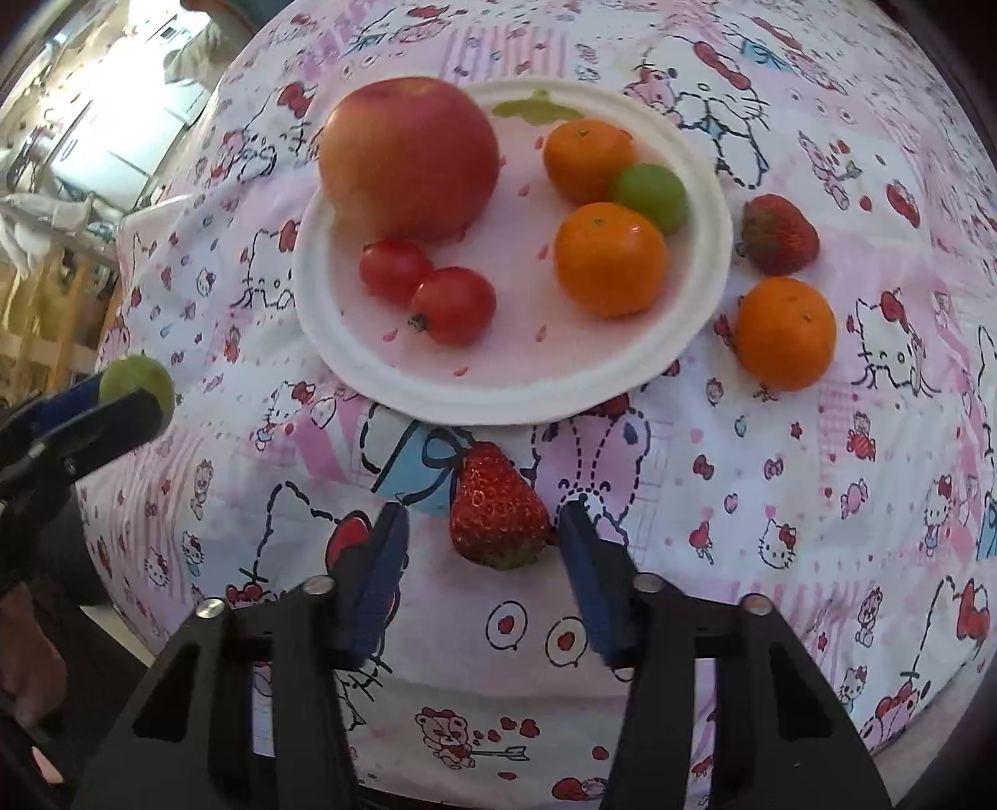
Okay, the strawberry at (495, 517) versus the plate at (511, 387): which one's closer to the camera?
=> the strawberry
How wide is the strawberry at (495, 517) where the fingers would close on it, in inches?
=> 1.2 in
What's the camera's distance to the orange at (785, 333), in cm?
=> 9.8 cm
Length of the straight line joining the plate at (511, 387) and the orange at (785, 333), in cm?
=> 10.1 cm
